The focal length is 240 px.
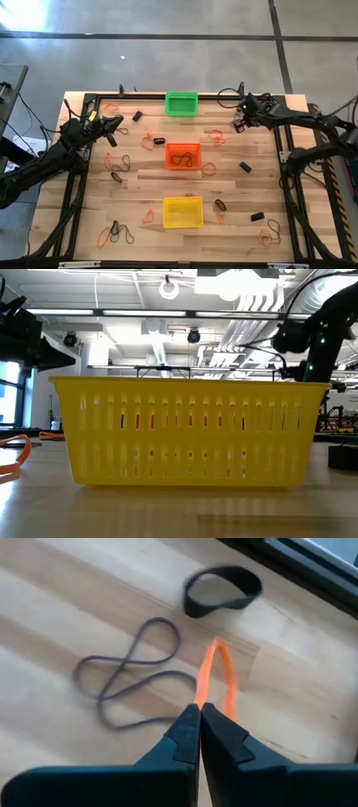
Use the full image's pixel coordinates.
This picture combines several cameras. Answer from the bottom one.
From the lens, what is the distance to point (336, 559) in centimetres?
18.1

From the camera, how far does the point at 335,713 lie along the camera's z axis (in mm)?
182

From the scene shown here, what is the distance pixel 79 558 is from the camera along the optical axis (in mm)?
166

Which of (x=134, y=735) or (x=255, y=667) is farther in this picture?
(x=255, y=667)

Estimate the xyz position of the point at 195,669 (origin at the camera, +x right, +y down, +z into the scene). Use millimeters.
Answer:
(12, -2, 168)

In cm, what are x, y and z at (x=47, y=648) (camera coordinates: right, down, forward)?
(-8.4, -1.5, 15.4)

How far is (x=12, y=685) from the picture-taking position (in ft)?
0.483

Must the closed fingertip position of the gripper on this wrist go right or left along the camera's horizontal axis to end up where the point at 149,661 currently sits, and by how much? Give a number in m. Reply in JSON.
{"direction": "left", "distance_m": 0.030}

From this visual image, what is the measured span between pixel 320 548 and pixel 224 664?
112mm

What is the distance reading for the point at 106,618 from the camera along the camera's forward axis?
16.3cm

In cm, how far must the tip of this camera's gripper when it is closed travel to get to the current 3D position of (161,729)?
5.7

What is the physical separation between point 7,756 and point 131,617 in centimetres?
11.4

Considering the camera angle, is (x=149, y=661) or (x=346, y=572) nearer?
(x=149, y=661)

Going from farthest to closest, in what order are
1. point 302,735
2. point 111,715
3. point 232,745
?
1. point 302,735
2. point 111,715
3. point 232,745

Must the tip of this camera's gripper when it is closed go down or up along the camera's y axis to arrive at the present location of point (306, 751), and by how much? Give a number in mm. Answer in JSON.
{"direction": "down", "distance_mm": 38}

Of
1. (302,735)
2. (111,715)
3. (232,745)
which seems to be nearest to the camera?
(232,745)

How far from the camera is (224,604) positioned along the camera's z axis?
165 millimetres

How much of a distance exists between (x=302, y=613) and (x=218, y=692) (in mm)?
94

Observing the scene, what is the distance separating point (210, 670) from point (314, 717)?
3.39 inches

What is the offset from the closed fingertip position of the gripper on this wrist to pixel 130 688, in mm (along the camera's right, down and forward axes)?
(-42, -8, 49)

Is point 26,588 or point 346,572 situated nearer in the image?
point 26,588

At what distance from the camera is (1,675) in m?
0.147

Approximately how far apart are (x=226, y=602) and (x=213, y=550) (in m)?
0.050

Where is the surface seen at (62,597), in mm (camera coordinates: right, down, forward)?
(-77, -50, 160)

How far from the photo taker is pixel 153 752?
2.45 inches

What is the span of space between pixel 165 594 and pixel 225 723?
0.118 metres

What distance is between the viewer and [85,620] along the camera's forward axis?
0.160 meters
